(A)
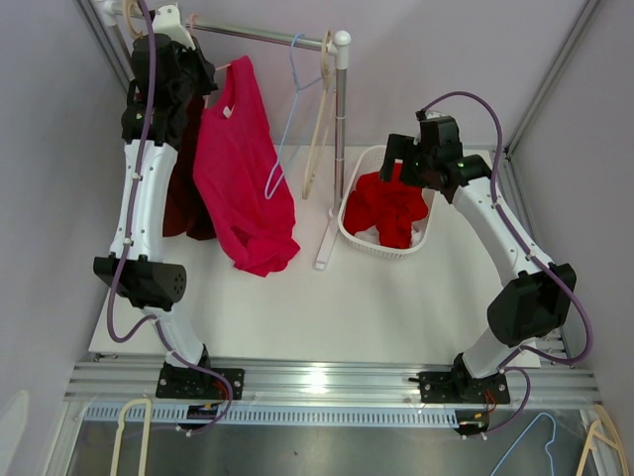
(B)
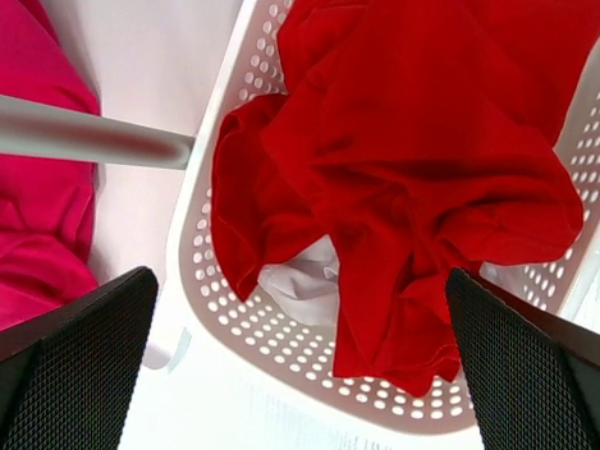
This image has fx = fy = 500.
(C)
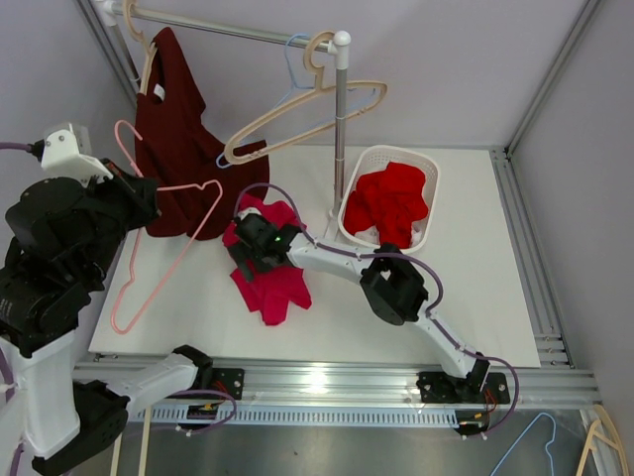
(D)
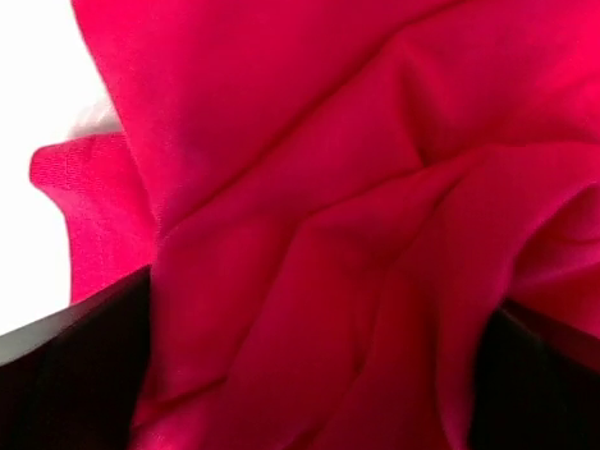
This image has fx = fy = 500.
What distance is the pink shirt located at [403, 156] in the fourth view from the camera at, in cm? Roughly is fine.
11 cm

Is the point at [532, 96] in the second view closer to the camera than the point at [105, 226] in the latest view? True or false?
False

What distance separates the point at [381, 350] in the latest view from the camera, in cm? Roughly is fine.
11 cm

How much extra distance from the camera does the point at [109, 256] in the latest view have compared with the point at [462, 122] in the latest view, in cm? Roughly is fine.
4 cm

